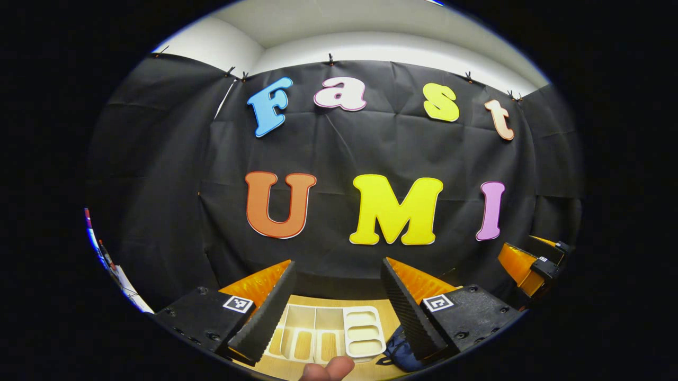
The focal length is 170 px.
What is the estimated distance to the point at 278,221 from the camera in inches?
24.48

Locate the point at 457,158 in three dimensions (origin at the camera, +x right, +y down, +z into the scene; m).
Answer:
(0.480, -0.155, 0.539)

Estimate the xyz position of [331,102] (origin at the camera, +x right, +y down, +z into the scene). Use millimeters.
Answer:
(-30, -416, 593)

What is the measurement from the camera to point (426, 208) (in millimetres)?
559

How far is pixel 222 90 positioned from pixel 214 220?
2.625 feet

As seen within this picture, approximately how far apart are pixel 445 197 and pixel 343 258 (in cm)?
47.4

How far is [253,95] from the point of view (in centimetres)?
61.7

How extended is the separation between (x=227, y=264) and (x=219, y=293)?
843 mm

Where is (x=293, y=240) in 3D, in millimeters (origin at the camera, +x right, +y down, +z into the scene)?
(-176, 212, 608)

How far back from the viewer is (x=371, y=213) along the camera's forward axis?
58.2cm

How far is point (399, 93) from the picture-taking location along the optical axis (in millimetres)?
567

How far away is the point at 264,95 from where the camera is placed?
61.5 cm

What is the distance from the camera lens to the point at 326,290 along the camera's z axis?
1.998 ft

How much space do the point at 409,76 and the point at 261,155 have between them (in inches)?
30.82

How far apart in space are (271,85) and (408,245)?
1010mm

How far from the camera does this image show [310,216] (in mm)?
605

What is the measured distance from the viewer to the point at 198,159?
1.910ft

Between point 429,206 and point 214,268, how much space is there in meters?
1.094
